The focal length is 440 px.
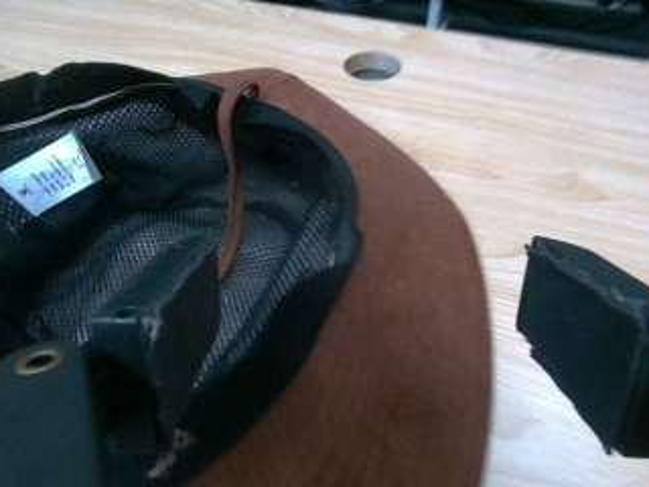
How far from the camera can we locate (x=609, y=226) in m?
0.263

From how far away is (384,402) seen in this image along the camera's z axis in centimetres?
19.3

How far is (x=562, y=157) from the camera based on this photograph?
0.303 metres

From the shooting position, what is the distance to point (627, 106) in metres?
0.339

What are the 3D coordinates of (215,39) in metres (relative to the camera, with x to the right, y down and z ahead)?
(-0.105, -0.197, 0.424)

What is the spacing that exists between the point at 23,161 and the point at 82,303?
0.255ft

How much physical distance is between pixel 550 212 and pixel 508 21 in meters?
1.785

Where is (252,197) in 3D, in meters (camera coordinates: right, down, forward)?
(-0.040, -0.025, 0.244)

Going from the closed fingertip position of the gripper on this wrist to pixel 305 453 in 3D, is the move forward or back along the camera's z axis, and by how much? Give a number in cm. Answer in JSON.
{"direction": "forward", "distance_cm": 6.6}

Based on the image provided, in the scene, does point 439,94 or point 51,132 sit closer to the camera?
point 51,132

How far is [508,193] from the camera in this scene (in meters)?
0.283

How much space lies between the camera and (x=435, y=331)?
21.6 centimetres

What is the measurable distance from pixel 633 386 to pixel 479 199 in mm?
225

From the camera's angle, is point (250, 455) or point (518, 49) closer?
point (250, 455)

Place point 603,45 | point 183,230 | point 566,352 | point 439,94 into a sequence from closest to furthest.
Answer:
point 566,352 → point 183,230 → point 439,94 → point 603,45

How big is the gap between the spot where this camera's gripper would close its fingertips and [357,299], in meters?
0.111

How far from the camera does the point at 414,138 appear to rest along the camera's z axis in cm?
32.0

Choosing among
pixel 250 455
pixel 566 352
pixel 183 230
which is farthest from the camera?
pixel 183 230

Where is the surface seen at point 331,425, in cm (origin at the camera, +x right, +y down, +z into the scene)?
(0.3, 7.6, 18.5)

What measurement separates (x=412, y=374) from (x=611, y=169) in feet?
0.691

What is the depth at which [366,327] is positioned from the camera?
21.2 cm

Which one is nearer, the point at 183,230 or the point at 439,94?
the point at 183,230

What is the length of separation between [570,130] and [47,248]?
13.79 inches

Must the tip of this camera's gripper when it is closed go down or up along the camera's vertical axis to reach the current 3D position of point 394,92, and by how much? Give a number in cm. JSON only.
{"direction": "up", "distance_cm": 12.9}

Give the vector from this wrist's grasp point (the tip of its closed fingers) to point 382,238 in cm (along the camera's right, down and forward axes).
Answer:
(2.3, -0.9, 13.6)

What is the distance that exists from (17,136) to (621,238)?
0.336 meters

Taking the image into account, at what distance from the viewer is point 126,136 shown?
9.21 inches
